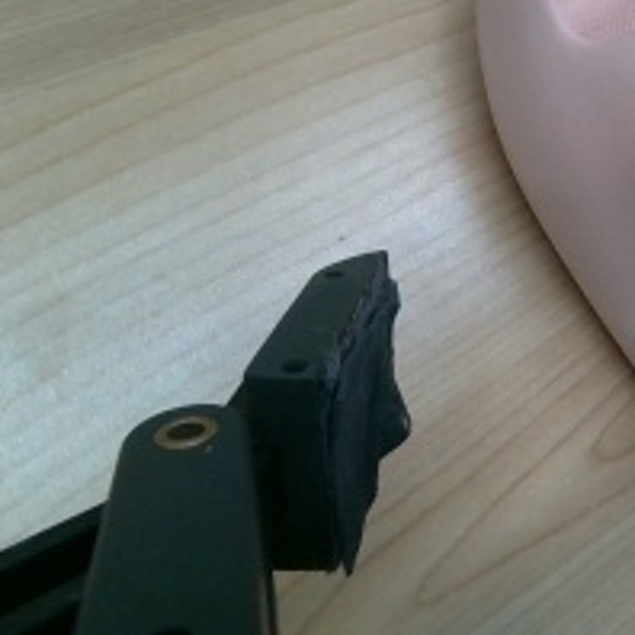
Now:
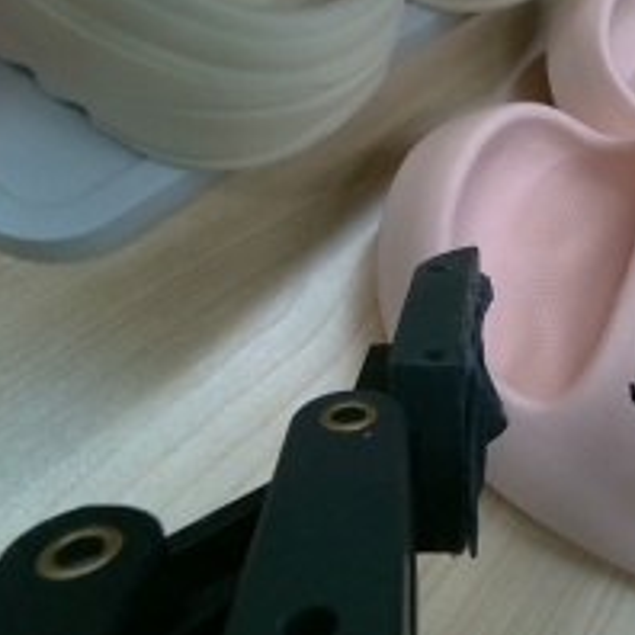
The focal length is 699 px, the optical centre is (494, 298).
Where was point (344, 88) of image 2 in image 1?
out of view
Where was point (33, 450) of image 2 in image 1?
[179, 13]
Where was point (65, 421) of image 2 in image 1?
out of view
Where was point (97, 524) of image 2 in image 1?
on the gripper
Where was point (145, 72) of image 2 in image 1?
out of view
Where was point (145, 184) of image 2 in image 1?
out of view
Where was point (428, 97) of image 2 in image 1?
out of view
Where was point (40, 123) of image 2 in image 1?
out of view
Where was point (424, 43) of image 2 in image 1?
out of view
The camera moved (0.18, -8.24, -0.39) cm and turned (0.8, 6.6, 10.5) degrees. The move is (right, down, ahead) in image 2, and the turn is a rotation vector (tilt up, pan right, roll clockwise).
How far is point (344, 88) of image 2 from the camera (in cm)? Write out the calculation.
In image 1: out of view, so can't triangulate
Depth by eye ≈ 17.2 cm
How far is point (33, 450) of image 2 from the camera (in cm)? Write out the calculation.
In image 1: (179, 13)
Lens distortion: small
With the camera's turn undone = (179, 13) rotated by (-0.8, -6.6, -10.5) degrees = (29, 79)
Parallax in y = 79 - 450 = -371 px
Pixels from centre = 79 - 298 = -219 px
Depth = (focal length * move down - pixels from centre * move ahead) / parallax = (699 * (-8.24) - (-219) * (-0.39)) / (-371) = (-5759.76 - 85.41) / (-371) = -5845.17 / (-371) = 15.8 cm
